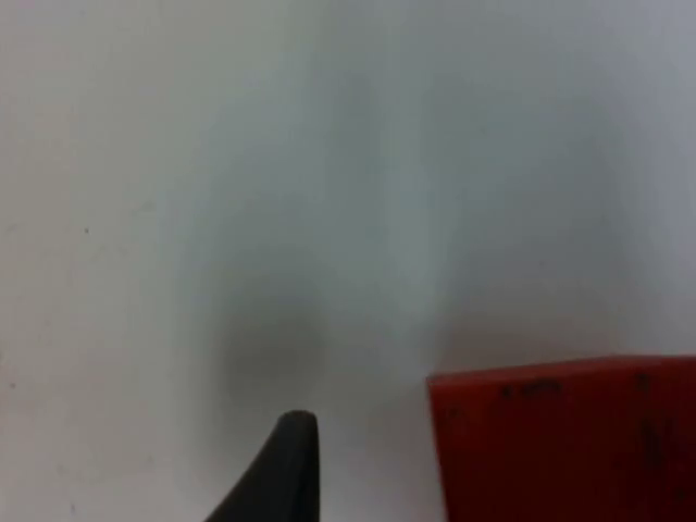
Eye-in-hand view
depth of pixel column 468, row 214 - 0.168 m
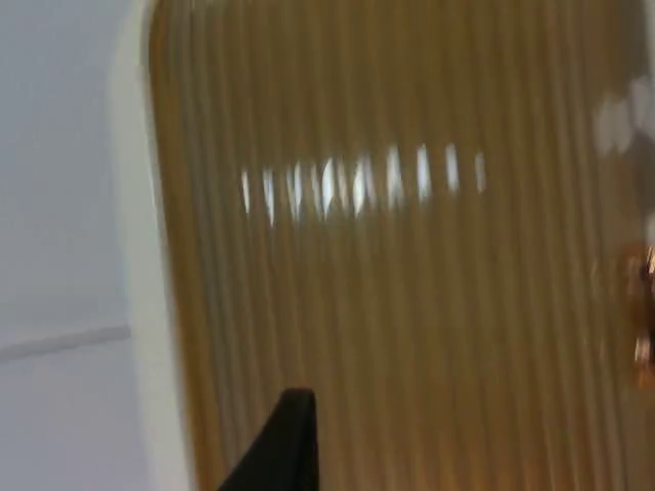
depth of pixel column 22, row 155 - 0.413 m
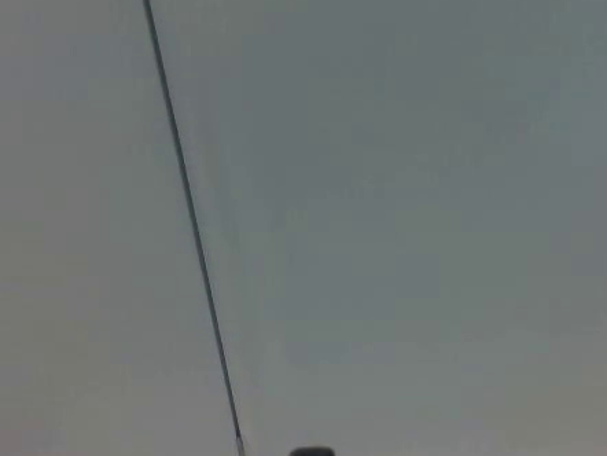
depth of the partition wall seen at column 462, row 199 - 0.571 m
